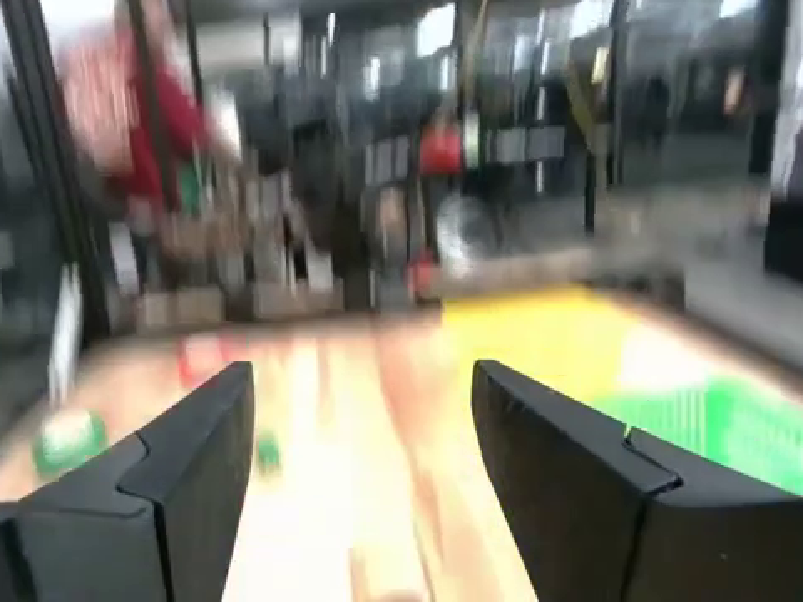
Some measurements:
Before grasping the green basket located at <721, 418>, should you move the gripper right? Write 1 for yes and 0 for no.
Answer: 1
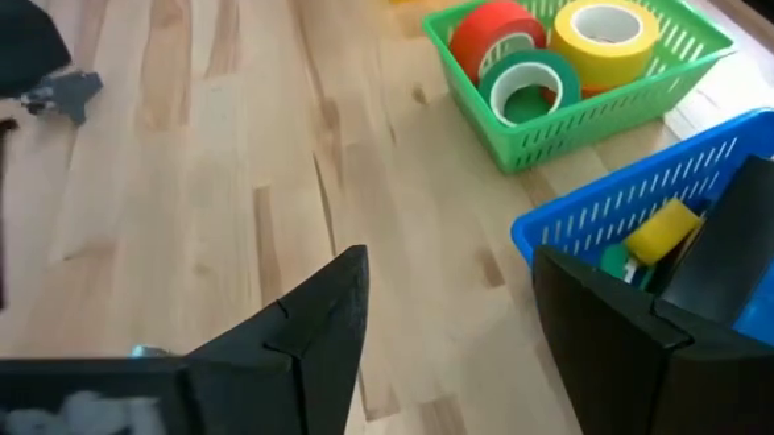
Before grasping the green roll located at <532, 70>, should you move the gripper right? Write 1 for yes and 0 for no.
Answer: 1
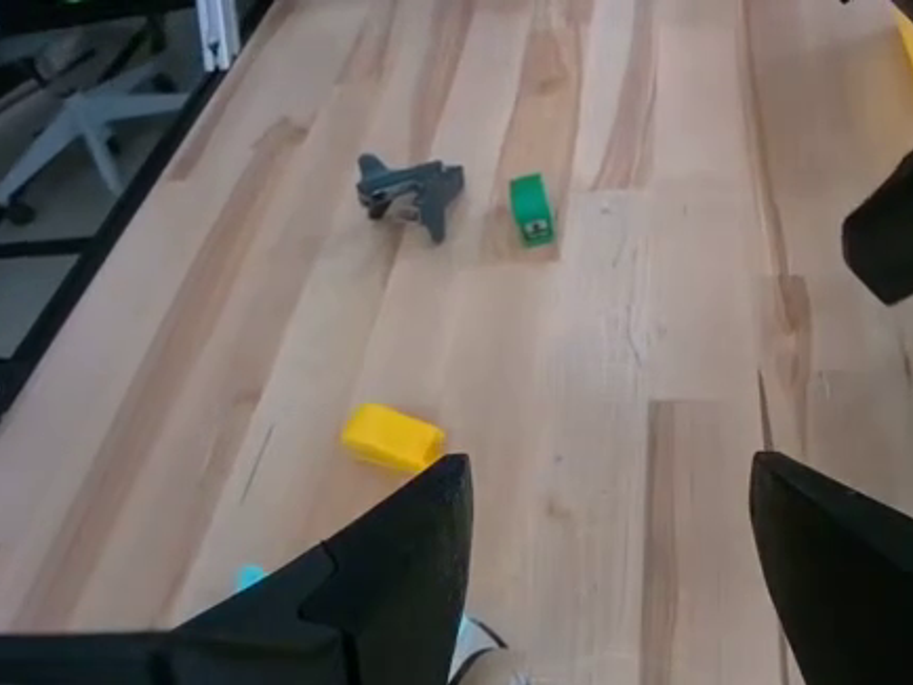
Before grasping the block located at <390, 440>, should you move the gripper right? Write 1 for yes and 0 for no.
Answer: 0
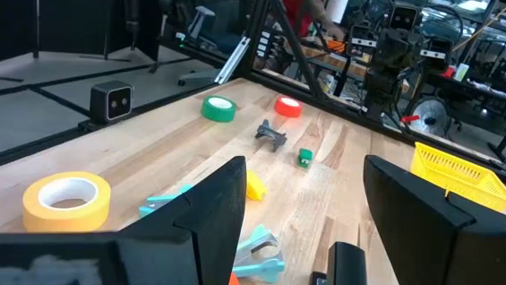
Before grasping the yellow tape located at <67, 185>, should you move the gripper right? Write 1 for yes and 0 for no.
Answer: 0
